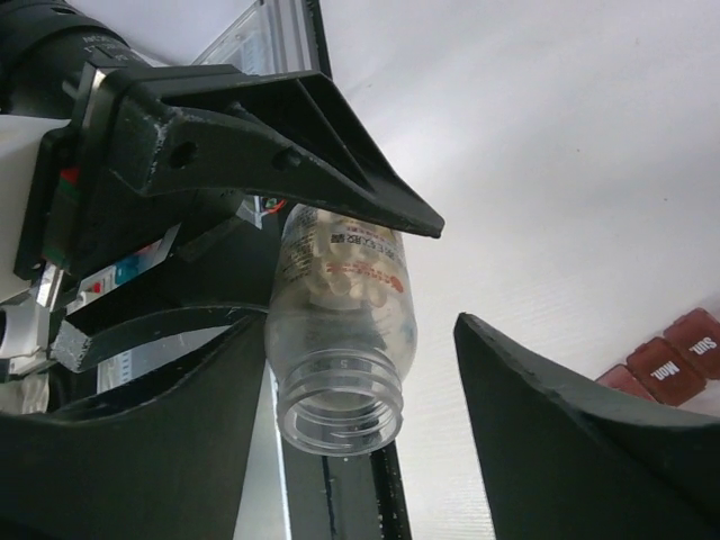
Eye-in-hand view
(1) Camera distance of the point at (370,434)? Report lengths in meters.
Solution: 0.129 m
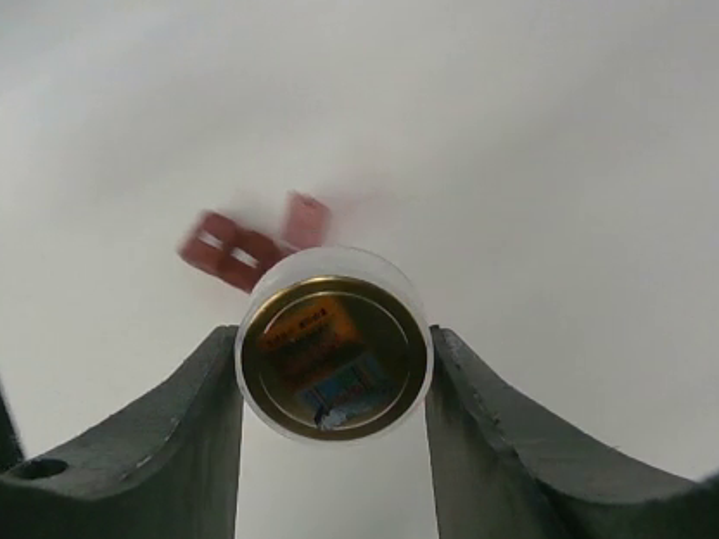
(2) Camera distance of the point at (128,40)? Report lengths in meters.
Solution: 0.529 m
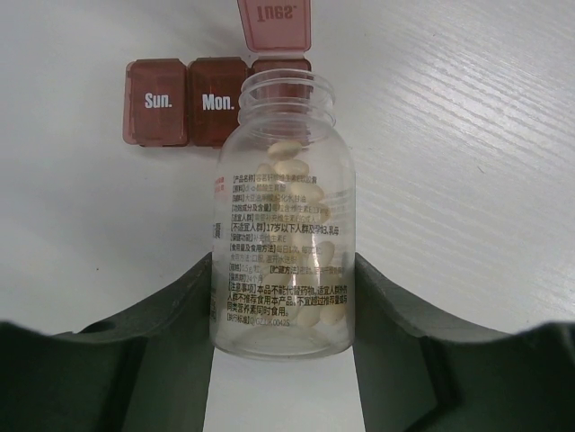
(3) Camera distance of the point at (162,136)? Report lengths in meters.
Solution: 0.158 m
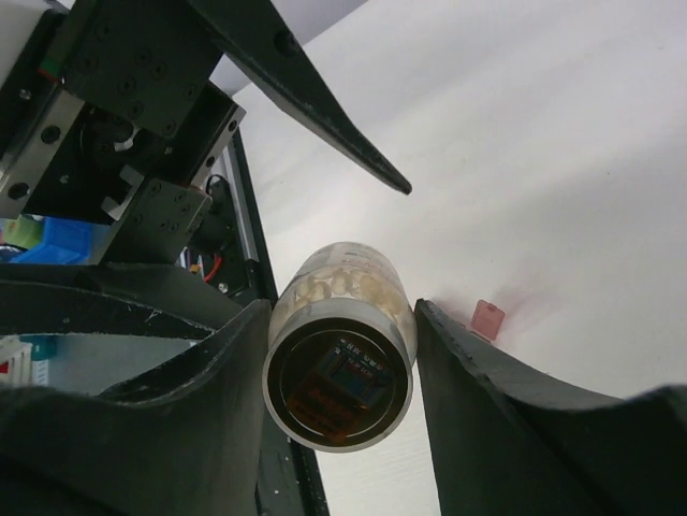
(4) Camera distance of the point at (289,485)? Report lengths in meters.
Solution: 0.480 m
